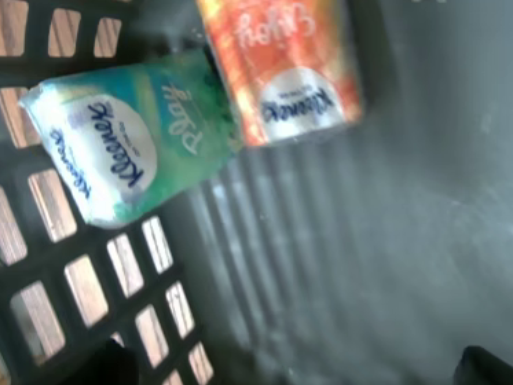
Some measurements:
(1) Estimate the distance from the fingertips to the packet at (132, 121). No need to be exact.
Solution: About 10 centimeters
